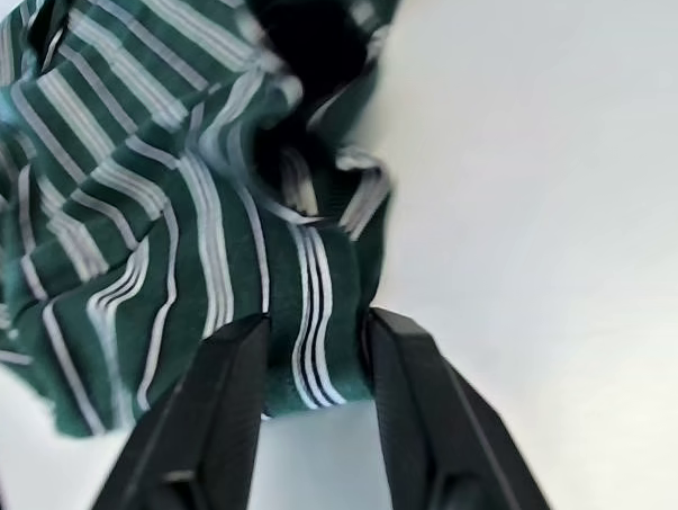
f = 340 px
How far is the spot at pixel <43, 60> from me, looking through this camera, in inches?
8

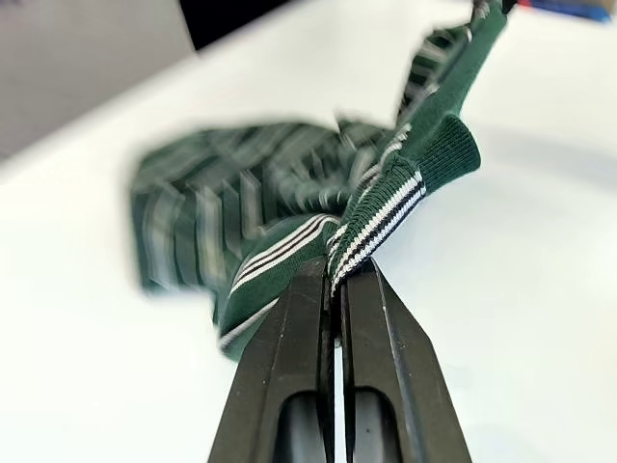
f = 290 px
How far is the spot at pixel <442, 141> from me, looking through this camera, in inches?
4

